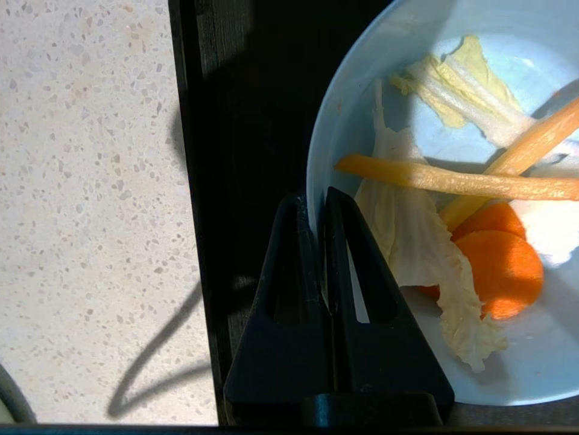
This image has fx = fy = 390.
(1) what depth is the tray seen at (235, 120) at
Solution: 170 mm
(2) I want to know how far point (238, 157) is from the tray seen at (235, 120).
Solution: 16 mm
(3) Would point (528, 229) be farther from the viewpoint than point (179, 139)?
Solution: Nope
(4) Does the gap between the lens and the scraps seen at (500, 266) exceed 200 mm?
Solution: Nope
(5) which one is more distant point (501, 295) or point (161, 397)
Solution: Point (161, 397)
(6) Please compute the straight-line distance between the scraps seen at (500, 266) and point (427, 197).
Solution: 31 mm
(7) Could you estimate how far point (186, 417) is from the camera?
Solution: 230 mm
